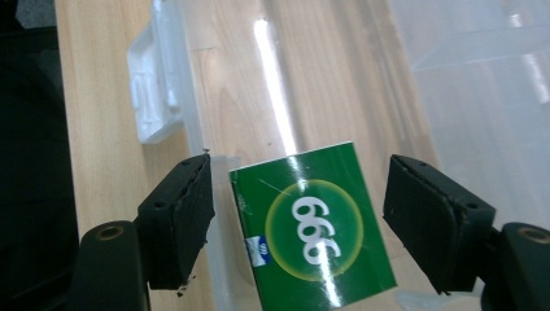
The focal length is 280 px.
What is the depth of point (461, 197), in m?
0.07
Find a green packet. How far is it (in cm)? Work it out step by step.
Location: (322, 268)
Endpoints: (248, 248), (374, 216)
Size in the image = √((374 − 248)² + (248 − 216)²) = 130 px
Actual size ≈ 7.1 cm
Distance from the camera = focal length × actual size ÷ size in the image = 280 × 7.1 ÷ 130 = 15.3 cm
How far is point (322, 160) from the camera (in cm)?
16.1
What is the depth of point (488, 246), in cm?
6.5
